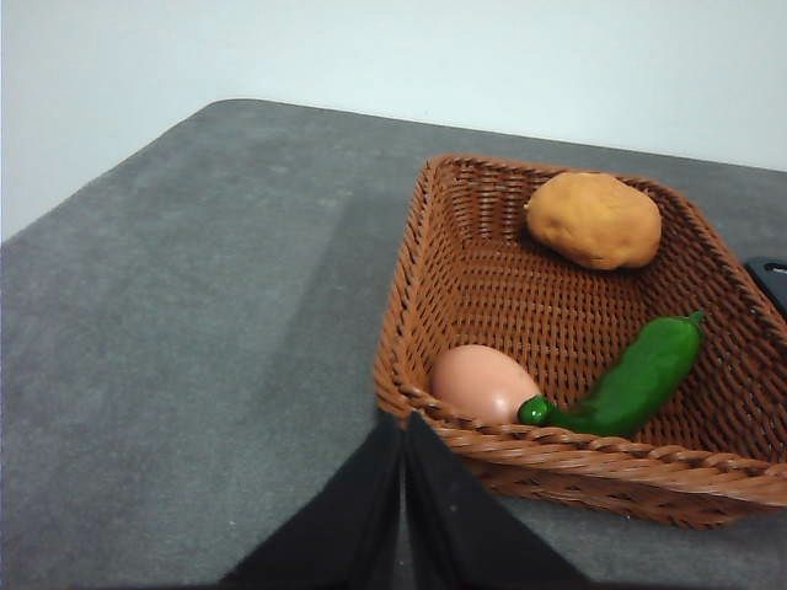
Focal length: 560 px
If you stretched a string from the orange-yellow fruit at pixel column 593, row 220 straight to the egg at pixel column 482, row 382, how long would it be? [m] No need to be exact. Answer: 0.18 meters.
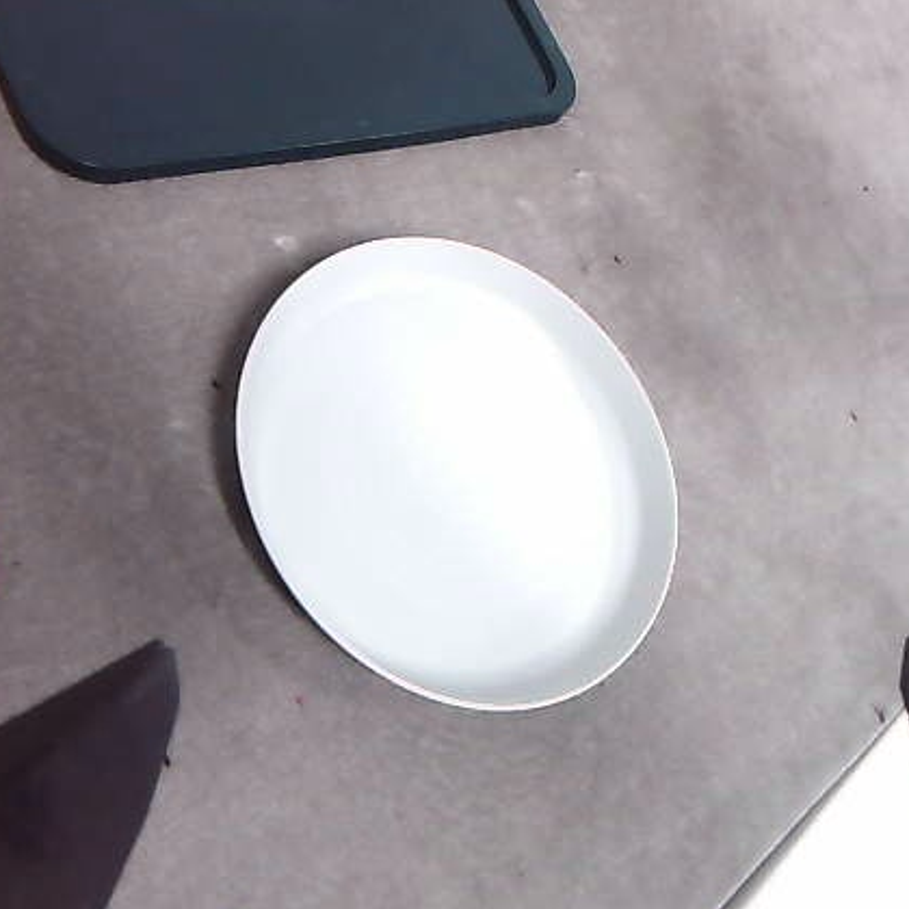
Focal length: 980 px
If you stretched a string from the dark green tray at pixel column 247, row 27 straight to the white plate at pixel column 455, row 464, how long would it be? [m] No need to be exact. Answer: 0.20 meters.
